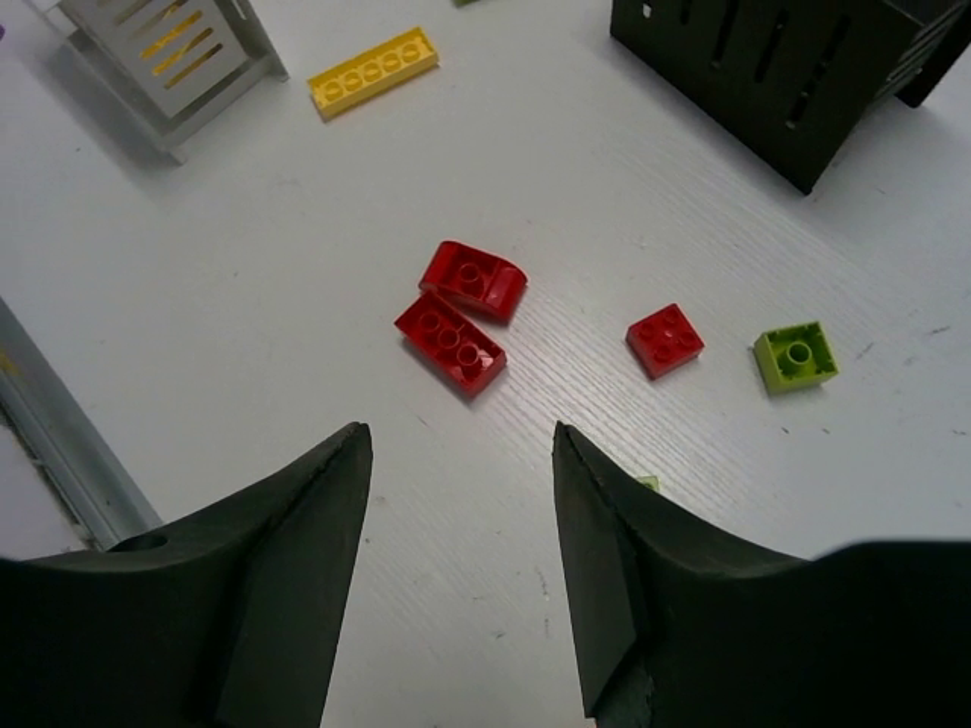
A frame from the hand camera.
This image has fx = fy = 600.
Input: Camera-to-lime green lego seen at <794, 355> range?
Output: 339 mm
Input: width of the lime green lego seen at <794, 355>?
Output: 37 mm
